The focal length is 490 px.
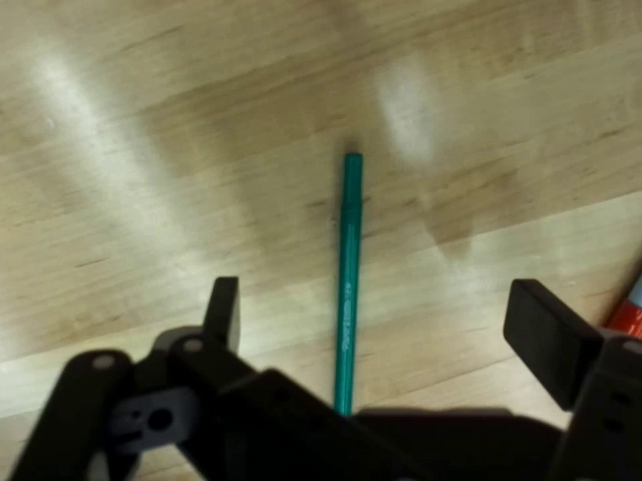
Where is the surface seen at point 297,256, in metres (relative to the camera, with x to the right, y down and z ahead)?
(-0.009, 0.006, 0.185)

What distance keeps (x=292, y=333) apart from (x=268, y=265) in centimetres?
3.1

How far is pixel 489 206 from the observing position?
0.18 metres

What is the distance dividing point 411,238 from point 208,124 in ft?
0.27

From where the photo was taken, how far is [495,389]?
0.687ft

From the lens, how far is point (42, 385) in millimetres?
203

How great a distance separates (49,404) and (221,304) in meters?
0.05

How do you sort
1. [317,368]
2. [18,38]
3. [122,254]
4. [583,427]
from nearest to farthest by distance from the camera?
[583,427] < [18,38] < [122,254] < [317,368]

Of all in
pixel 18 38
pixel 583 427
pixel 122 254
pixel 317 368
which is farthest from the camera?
pixel 317 368

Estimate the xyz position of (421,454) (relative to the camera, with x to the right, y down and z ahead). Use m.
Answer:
(0.017, 0.036, 0.085)

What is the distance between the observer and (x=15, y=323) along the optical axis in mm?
193

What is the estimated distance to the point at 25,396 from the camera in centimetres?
20.5

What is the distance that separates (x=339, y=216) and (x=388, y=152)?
1.11 inches

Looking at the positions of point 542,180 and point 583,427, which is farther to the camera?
point 542,180

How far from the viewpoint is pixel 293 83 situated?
0.533 feet

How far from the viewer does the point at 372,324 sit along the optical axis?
196 millimetres

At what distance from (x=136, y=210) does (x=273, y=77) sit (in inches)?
2.72

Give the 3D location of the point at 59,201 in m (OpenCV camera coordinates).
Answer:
(-0.096, -0.014, 0.175)

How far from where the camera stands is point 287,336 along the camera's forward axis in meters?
0.20

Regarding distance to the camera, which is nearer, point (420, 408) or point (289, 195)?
point (289, 195)

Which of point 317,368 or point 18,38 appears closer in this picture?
point 18,38

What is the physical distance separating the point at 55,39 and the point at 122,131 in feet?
0.12

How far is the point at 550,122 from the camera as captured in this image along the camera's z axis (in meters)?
0.17
